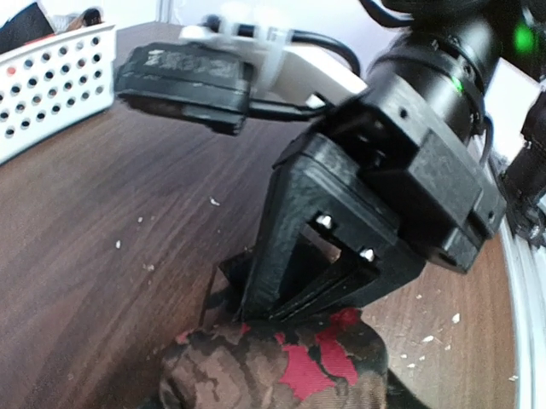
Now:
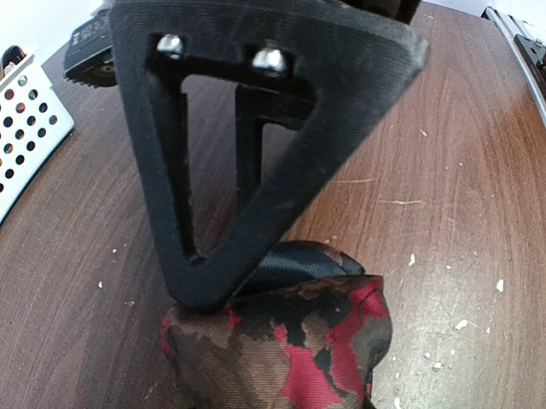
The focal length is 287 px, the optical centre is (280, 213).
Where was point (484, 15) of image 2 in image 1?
hidden
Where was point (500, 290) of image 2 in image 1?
[456, 320]
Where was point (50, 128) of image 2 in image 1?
[93, 96]
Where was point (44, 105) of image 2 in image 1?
[99, 73]
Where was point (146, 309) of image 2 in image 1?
[166, 276]
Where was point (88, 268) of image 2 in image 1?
[106, 227]
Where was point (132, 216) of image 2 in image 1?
[164, 197]
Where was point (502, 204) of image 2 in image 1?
hidden
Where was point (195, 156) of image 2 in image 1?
[230, 168]
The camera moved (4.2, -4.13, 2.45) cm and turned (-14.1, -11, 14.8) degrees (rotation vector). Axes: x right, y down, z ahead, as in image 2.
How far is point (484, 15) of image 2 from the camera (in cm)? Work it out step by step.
Same point in image 1: hidden, so can't triangulate
Estimated depth ~ 30.0 cm
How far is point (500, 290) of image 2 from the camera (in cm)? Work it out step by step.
Same point in image 1: (456, 320)
Lens distortion: too large to triangulate
Estimated depth ~ 11.5 cm
